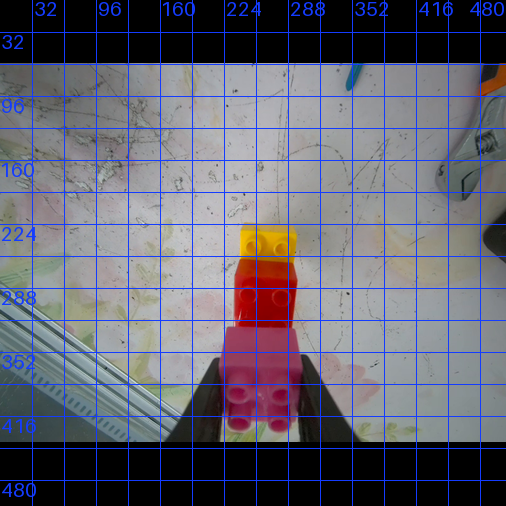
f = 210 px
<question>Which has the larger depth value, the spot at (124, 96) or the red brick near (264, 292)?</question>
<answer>the spot at (124, 96)</answer>
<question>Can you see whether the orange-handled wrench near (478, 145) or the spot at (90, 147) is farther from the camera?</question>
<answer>the spot at (90, 147)</answer>
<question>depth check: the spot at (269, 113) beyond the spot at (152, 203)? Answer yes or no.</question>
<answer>no</answer>
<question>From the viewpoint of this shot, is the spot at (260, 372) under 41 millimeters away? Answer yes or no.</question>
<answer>no</answer>
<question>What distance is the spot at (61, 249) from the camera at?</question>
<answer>267 millimeters</answer>
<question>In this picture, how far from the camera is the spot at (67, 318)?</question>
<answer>301 millimeters</answer>
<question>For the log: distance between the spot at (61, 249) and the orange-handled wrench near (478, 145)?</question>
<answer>452 millimeters</answer>
